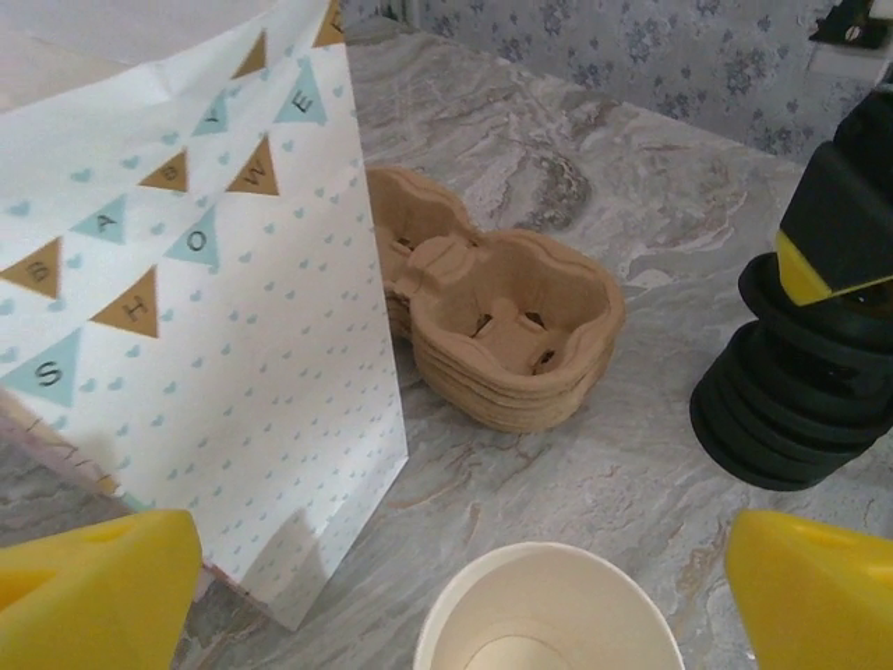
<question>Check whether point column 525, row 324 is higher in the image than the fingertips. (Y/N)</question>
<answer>Y</answer>
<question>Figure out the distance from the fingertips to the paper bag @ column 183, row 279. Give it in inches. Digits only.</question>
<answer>3.6</answer>
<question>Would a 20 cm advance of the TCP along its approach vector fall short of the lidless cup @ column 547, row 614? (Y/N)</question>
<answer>N</answer>
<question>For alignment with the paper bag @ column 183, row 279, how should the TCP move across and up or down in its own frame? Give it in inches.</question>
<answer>2.7 to the left; 1.1 up</answer>
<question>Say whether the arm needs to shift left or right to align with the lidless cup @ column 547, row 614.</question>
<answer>right</answer>
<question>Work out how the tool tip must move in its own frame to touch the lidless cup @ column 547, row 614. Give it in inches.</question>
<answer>1.6 to the right; 5.9 down; 4.0 forward</answer>
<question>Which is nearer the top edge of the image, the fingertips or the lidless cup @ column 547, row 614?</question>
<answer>the fingertips</answer>
